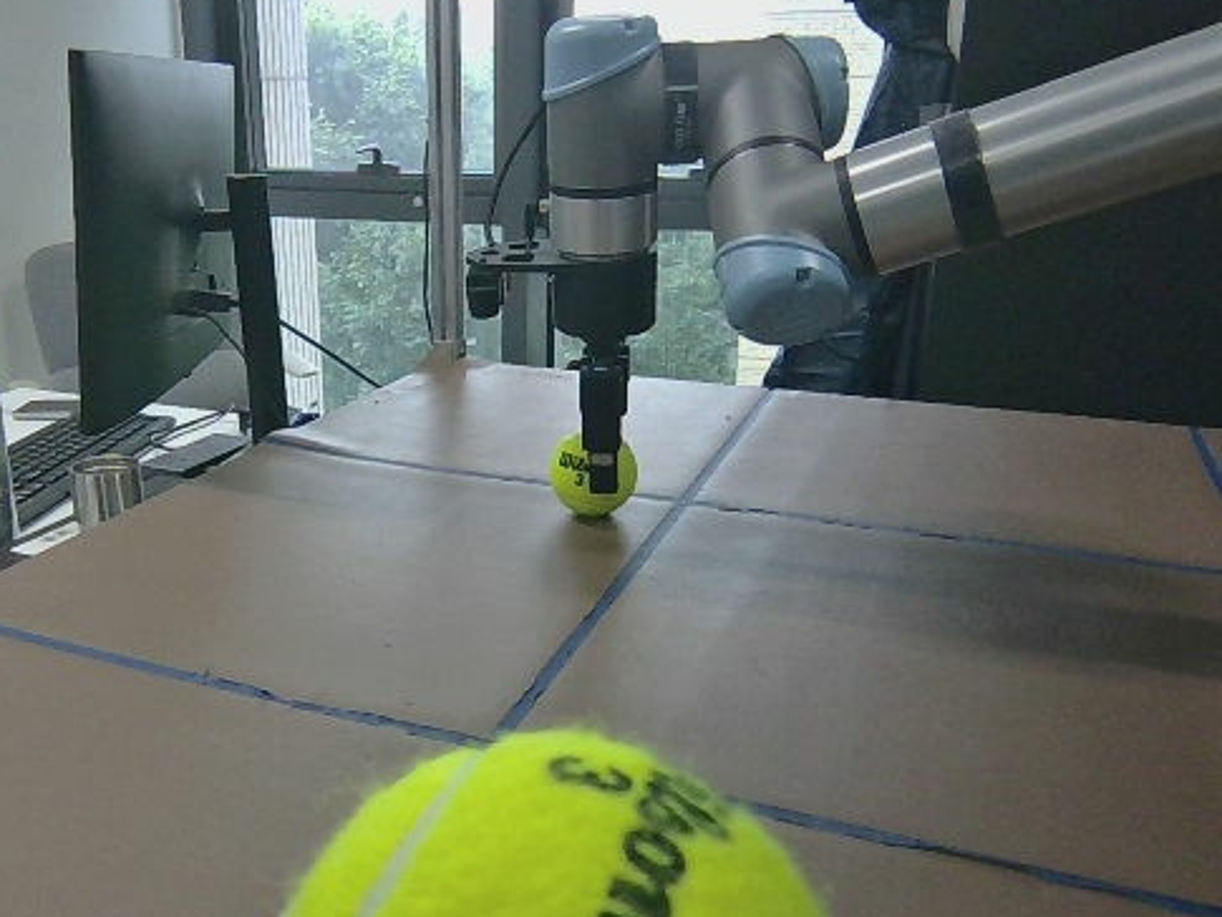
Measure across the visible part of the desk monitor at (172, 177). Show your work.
Actual size ≈ 30.7 cm
Edge pixels: (167, 59), (182, 376)
Apparent size = √((182 − 167)² + (376 − 59)²) = 317 px
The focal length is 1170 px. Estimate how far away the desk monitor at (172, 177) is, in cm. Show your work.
Depth = focal length × actual size ÷ apparent size = 1170 × 30.7 ÷ 317 = 113.3 cm
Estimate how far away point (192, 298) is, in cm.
122.2
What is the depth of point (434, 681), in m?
0.67
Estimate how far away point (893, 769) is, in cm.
57.7
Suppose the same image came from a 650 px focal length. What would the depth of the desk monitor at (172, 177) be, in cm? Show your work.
Depth = focal length × actual size ÷ apparent size = 650 × 30.7 ÷ 317 = 62.9 cm
